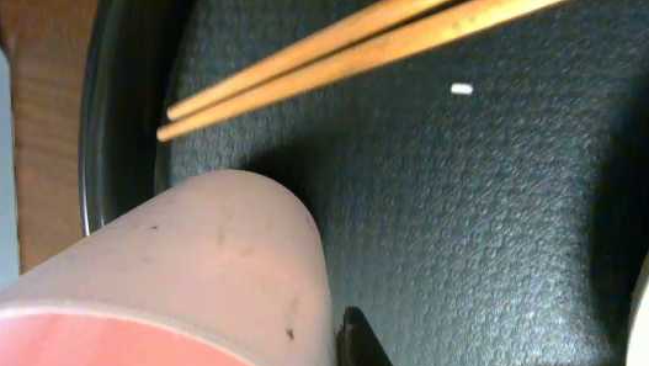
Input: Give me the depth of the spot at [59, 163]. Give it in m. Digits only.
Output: 0.163
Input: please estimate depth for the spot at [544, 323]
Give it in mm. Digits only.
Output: 126
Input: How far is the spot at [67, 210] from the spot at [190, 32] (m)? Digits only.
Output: 0.099
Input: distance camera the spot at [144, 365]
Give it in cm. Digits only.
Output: 10.3
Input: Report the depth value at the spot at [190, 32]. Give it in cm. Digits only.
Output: 12.8
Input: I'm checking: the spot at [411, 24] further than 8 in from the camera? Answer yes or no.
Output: No
